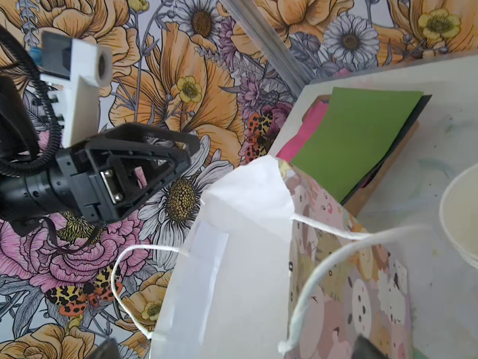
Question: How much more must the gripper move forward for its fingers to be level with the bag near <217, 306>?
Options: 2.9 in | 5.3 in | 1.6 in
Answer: 5.3 in

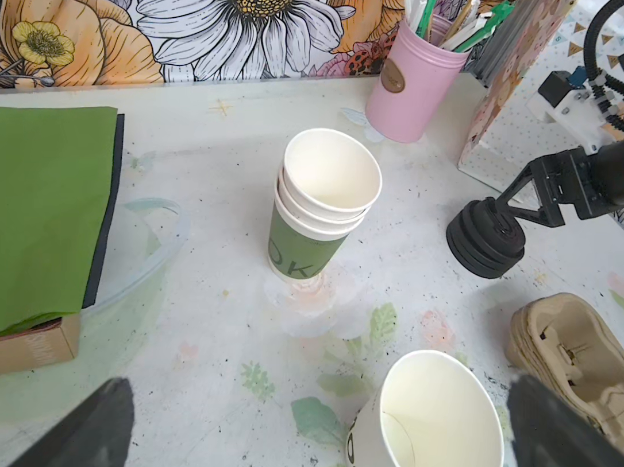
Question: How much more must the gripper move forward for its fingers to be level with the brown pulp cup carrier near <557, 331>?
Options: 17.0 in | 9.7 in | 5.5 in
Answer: 9.7 in

